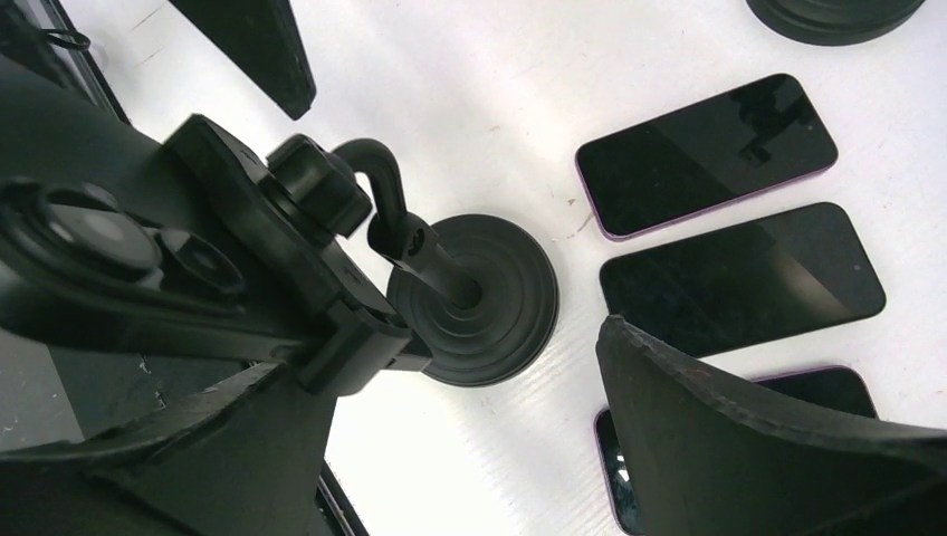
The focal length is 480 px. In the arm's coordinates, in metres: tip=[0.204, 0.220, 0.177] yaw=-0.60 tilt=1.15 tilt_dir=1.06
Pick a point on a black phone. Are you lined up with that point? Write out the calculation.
Black phone: pixel (830, 388)
Going straight down, the gripper lands at: (520, 364)
Error right in the image ≈ 0.169 m
Error up in the image ≈ -0.017 m
Image right, in the arm's axes = (cos(yaw), sin(yaw)) = (cos(-0.60), sin(-0.60)) = (0.825, -0.565)
Image up, in the arm's axes = (-sin(yaw), cos(yaw)) = (0.565, 0.825)
Move = error right × image right + error up × image up = 0.169 × (0.825, -0.565) + (-0.017) × (0.565, 0.825) = (0.130, -0.110) m
Target = tip + move = (0.204, 0.220) + (0.130, -0.110) = (0.334, 0.110) m
Distance to move = √(0.130² + (-0.110)²) = 0.170 m
Lined up (within 0.02 m)? 0.170 ≥ 0.02, so no
